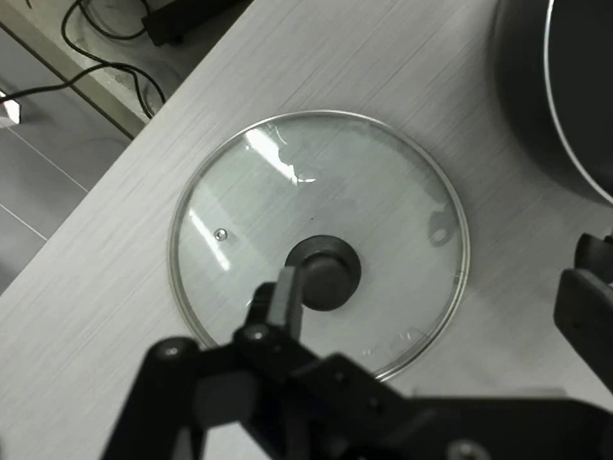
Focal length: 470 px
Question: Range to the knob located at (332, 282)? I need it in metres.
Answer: 0.337

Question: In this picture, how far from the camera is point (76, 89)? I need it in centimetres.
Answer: 116.7

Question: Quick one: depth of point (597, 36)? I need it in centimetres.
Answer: 33.5

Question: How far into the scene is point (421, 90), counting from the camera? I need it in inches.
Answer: 14.3

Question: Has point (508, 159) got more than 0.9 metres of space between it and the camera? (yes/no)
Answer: No.

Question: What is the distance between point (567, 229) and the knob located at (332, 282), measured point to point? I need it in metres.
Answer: 0.216

